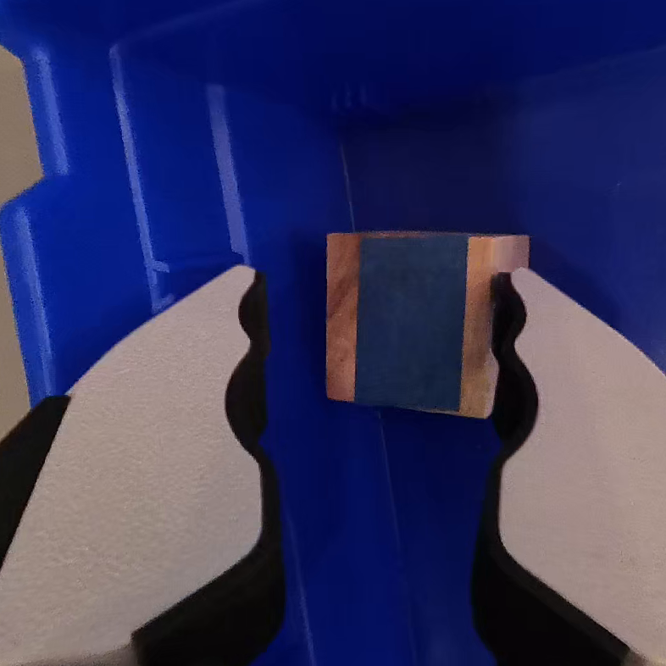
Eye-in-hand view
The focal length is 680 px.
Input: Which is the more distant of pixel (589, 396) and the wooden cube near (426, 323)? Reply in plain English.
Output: Comparing the wooden cube near (426, 323) and pixel (589, 396), the more distant object is the wooden cube near (426, 323).
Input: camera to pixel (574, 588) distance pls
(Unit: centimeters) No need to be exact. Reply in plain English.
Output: Pixel (574, 588) lies at roughly 7 cm from the camera.
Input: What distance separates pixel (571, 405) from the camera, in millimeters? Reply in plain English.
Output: The depth of pixel (571, 405) is 91 mm.
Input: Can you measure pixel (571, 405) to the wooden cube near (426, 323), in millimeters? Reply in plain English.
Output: Measured point to point, pixel (571, 405) and the wooden cube near (426, 323) are 58 mm apart.
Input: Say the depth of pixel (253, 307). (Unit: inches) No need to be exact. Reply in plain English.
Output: From the viewpoint of this photo, pixel (253, 307) is 5 in away.
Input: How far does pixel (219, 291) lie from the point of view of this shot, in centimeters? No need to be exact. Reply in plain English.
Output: Pixel (219, 291) sits 12 cm from the camera.
